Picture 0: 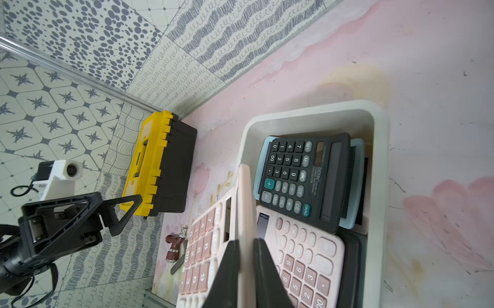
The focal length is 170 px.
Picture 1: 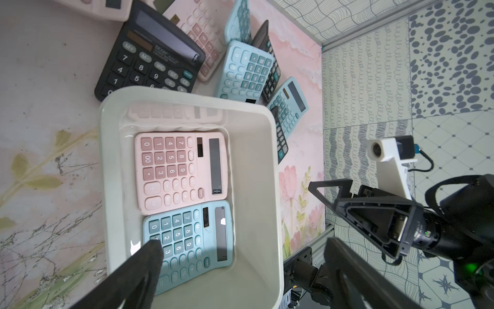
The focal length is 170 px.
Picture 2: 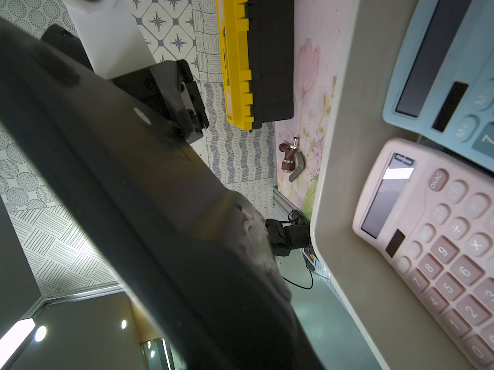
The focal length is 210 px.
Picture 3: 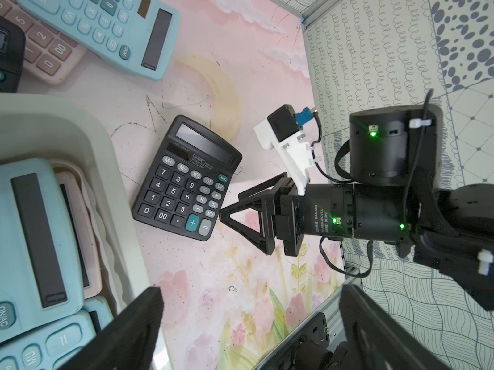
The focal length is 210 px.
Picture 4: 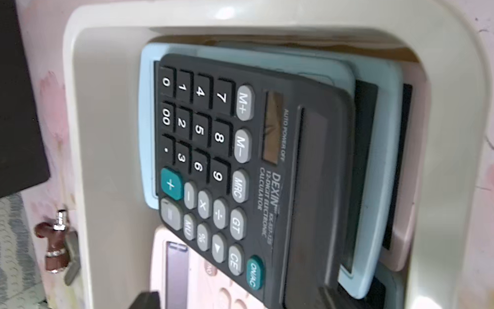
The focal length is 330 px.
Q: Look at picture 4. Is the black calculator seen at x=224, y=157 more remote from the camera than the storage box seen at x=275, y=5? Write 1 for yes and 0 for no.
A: 1
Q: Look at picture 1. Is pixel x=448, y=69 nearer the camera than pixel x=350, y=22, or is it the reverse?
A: pixel x=448, y=69
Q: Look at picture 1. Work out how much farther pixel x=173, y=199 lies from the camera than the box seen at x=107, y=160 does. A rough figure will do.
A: 15 centimetres
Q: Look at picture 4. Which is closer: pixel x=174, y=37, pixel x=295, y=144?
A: pixel x=295, y=144
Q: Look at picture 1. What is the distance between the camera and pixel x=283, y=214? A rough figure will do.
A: 52 centimetres
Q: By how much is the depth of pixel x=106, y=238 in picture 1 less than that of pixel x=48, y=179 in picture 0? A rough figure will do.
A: 14 centimetres
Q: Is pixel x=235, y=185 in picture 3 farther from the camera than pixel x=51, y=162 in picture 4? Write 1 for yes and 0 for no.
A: 0
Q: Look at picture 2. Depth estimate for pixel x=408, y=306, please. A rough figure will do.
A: 20 centimetres
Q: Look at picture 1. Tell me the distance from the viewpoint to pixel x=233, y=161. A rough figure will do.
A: 34 centimetres
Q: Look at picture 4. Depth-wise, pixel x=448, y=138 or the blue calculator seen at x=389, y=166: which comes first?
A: pixel x=448, y=138
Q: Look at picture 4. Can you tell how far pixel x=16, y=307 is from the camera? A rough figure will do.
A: 73 centimetres
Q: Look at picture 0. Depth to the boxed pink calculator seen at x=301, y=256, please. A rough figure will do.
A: 25 centimetres
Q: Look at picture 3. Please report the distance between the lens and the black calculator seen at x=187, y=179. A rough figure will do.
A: 31 centimetres
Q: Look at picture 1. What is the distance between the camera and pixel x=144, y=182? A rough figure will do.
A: 28 centimetres
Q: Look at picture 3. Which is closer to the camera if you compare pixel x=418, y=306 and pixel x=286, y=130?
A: pixel x=286, y=130
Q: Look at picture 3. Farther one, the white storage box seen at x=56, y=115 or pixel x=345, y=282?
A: pixel x=345, y=282
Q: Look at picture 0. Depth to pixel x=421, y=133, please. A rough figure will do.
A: 27 centimetres
